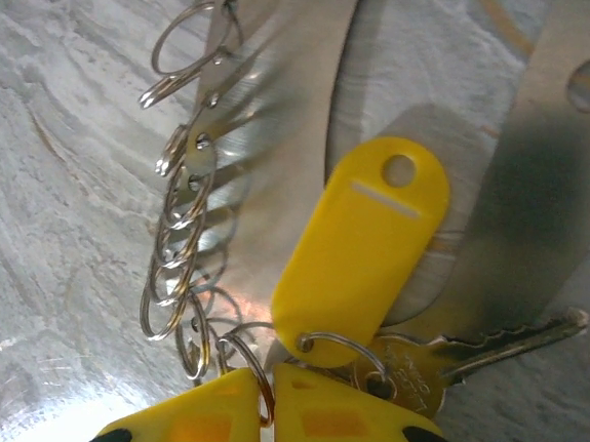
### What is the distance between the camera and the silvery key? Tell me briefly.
The silvery key has a depth from the camera of 76 millimetres.

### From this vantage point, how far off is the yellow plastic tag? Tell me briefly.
Measured from the camera, the yellow plastic tag is 78 millimetres away.

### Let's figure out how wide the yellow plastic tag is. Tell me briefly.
The width across the yellow plastic tag works out to 22 millimetres.

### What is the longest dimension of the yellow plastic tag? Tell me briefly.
In real life, the yellow plastic tag is about 49 millimetres long.

